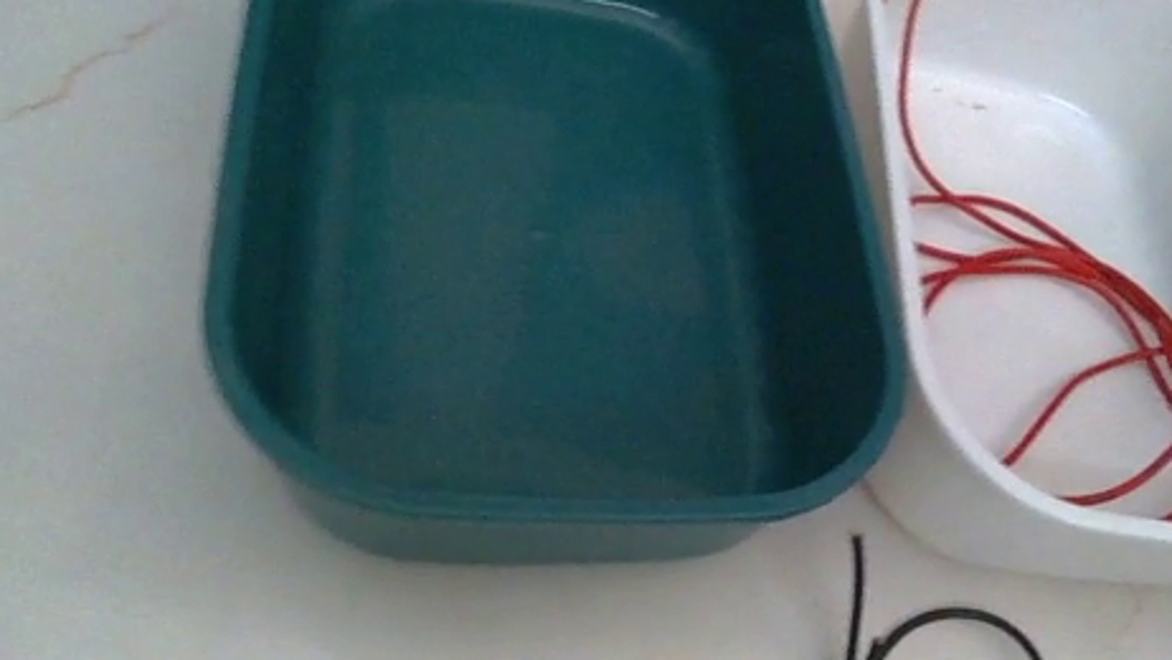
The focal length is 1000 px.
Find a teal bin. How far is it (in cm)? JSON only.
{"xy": [549, 300], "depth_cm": 30.5}
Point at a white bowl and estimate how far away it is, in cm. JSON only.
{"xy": [1079, 92], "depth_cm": 42.2}
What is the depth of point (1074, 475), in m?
0.334
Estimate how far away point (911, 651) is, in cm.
28.7
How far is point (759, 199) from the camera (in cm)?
33.4
